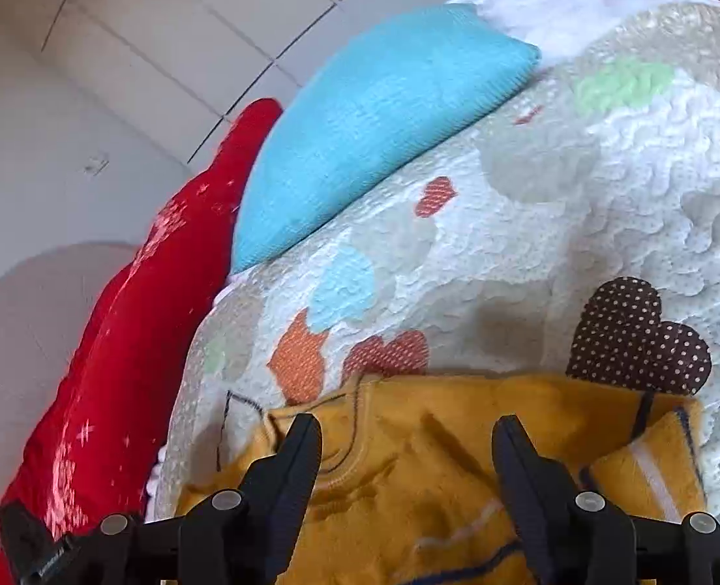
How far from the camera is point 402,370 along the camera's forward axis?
0.857 ft

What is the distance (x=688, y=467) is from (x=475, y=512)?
0.095m

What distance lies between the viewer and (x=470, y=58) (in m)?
0.305

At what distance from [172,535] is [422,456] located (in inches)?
5.67

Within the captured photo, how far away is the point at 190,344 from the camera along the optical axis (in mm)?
648

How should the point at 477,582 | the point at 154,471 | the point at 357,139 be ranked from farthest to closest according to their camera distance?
the point at 154,471, the point at 357,139, the point at 477,582

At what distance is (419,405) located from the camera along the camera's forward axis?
21.3 cm

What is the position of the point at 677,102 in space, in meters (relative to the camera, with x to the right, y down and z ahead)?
(0.202, -0.132, 0.179)

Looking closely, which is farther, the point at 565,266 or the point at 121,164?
the point at 121,164

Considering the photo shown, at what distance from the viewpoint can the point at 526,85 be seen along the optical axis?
13.09 inches

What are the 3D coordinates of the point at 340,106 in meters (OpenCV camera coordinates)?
(-0.024, -0.191, 0.382)

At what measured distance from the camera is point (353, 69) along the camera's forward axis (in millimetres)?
381

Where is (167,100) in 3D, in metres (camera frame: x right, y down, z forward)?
(-1.065, -1.047, 1.821)

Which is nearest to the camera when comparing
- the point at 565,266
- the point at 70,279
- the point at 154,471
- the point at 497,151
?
the point at 565,266

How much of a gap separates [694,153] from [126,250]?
1968 millimetres

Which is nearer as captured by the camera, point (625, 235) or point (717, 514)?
point (717, 514)

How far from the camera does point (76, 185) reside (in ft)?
5.027

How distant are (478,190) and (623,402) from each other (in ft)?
0.662

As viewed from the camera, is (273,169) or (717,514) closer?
(717,514)

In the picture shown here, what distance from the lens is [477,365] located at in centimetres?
21.9

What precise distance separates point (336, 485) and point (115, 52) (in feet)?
7.703

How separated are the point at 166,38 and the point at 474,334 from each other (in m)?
2.131

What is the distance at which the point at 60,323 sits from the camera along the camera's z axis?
1.233m
